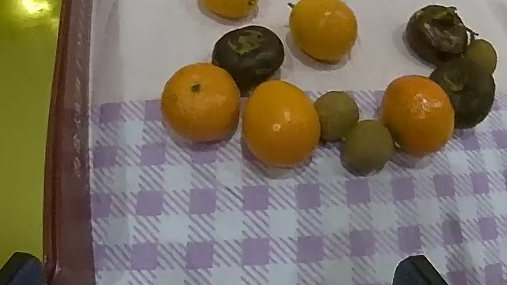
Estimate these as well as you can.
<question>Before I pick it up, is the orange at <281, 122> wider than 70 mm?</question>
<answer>No</answer>
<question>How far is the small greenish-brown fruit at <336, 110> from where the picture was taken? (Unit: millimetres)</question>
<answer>About 195 mm</answer>
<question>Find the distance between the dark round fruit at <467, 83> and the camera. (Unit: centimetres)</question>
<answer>About 19.6 cm</answer>
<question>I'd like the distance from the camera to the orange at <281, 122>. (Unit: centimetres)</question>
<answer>About 18.1 cm</answer>
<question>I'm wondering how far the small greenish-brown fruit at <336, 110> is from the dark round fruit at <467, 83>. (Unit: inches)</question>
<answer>About 3.2 in</answer>
